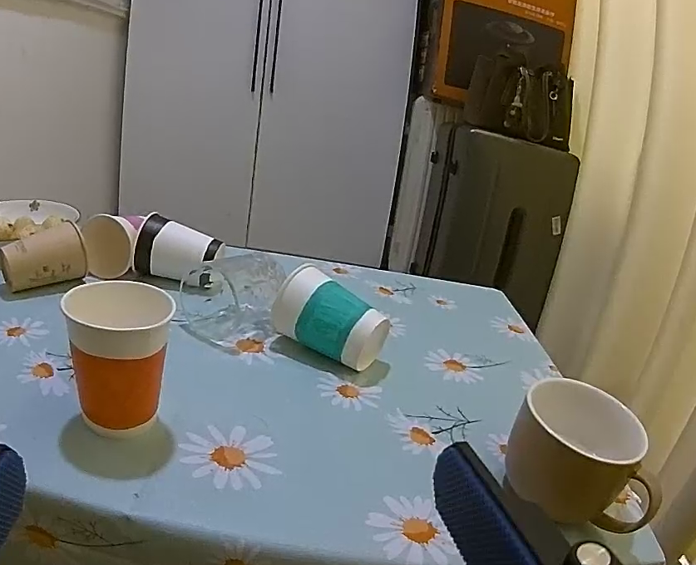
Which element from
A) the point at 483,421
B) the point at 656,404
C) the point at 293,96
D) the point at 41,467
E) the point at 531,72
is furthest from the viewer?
the point at 293,96

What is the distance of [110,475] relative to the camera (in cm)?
27.1

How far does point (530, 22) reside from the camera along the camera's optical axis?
1.339 m

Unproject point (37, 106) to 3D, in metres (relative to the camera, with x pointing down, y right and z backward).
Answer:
(-0.494, -0.803, -1.128)

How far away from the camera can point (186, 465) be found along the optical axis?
0.977ft

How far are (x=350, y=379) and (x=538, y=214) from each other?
105.6 cm

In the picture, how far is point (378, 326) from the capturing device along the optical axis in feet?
1.440

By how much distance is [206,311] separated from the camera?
1.671ft

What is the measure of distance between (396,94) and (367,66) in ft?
0.453

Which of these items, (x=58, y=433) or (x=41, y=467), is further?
(x=58, y=433)

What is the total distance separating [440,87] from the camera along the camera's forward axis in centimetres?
143.5

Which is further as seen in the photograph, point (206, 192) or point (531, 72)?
point (206, 192)

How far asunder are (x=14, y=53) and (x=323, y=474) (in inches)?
48.11

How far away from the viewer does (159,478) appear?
282 mm

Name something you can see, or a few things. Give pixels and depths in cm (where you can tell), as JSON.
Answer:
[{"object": "black-banded cup", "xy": [173, 249], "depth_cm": 53.6}, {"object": "tan cup", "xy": [42, 256], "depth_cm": 46.2}, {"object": "orange cup", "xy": [119, 357], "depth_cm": 27.7}, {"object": "teal-banded cup", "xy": [331, 328], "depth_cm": 43.8}, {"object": "clear glass", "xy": [232, 299]}, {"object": "brown mug", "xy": [576, 452], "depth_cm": 27.7}]

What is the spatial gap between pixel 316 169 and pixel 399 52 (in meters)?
0.518

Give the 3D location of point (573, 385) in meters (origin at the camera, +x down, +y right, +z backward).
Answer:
(0.074, 0.176, -0.359)

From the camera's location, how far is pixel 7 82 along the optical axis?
3.147 ft
